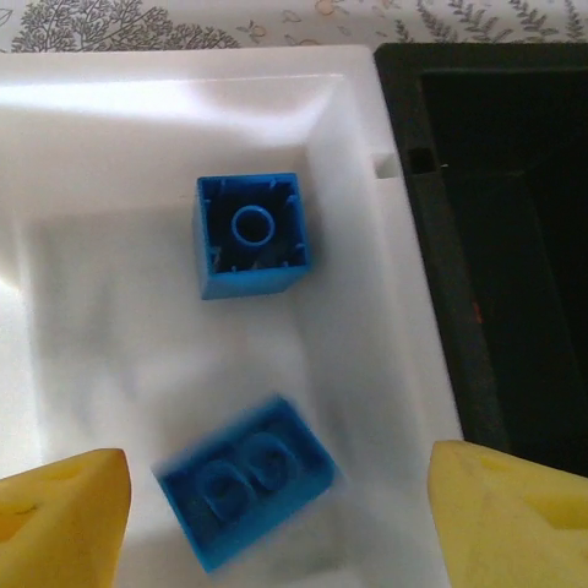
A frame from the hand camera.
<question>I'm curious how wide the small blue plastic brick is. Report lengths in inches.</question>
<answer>About 1.3 in.</answer>
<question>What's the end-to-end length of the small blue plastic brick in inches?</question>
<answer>About 1.9 in.</answer>
